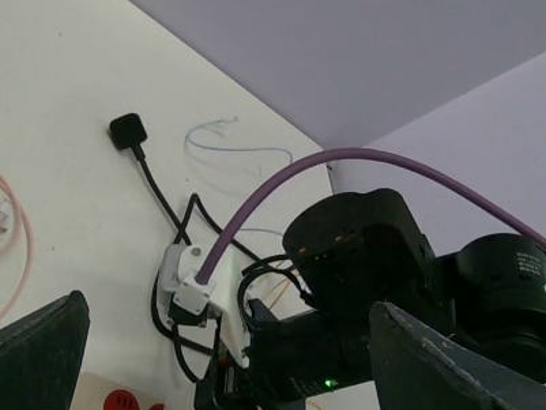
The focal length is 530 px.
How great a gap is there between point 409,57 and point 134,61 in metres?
0.482

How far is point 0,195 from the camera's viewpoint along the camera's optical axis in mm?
456

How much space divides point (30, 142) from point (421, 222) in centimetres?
73.3

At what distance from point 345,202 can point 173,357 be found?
12.42 inches

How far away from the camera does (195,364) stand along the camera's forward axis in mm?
562

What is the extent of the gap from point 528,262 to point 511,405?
10.10 inches

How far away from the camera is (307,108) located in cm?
102.9

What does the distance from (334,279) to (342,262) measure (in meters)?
0.013

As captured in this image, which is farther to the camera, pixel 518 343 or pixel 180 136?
pixel 180 136

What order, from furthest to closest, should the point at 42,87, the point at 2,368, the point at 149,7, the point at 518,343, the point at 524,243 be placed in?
the point at 149,7
the point at 42,87
the point at 524,243
the point at 518,343
the point at 2,368

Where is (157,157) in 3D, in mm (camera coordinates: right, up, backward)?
(-143, 58, -661)

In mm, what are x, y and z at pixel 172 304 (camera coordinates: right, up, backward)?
(-60, -59, -310)

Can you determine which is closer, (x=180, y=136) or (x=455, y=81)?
(x=180, y=136)

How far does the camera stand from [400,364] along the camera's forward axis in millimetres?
119

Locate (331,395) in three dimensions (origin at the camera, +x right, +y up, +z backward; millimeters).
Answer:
(85, -276, -757)

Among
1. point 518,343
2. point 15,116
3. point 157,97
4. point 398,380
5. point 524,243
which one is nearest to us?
point 398,380

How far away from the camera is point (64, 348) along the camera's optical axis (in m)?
0.127

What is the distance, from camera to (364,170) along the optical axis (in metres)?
1.145

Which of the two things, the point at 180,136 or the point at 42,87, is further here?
the point at 180,136

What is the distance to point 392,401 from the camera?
0.125 m

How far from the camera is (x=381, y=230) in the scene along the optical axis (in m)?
0.285

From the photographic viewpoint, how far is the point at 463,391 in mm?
85

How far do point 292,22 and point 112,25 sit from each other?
280 mm
